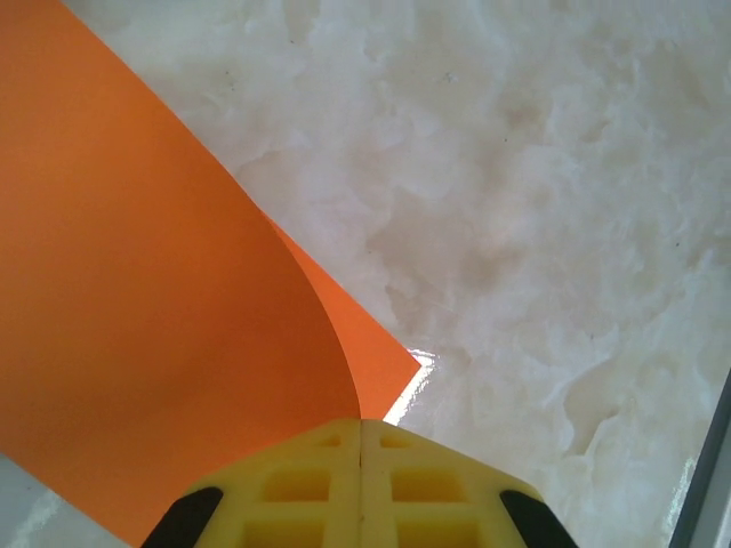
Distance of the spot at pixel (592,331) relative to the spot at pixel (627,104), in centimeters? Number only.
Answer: 12.0
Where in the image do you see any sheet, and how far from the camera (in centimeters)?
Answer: (149,297), 12.9 cm
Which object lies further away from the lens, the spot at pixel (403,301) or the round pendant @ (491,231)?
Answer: no round pendant in this image
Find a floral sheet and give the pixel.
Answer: no floral sheet visible
